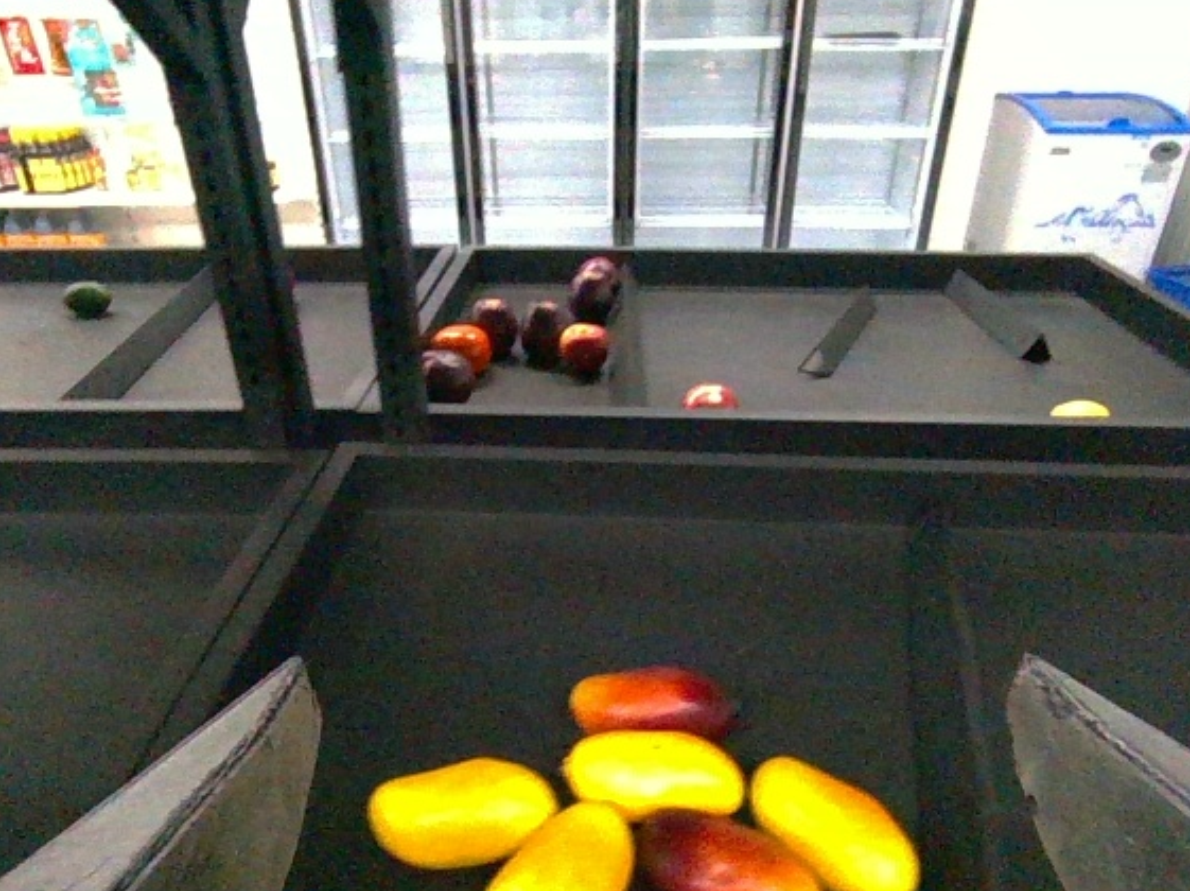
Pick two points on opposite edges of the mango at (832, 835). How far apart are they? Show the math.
Actual size ≈ 6.0 cm
Endpoints: (808, 862), (869, 796)
Size in the image = √((869 - 808)² + (862 - 796)²) = 90 px
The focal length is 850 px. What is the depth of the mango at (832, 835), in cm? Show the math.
Depth = focal length × actual size / size in the image = 850 × 6.0 / 90 = 56.7 cm
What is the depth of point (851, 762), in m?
0.626
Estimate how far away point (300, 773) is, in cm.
9.3
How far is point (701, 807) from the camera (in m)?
0.555
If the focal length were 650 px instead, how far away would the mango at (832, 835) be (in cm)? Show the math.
Depth = focal length × actual size / size in the image = 650 × 6.0 / 90 = 43.3 cm
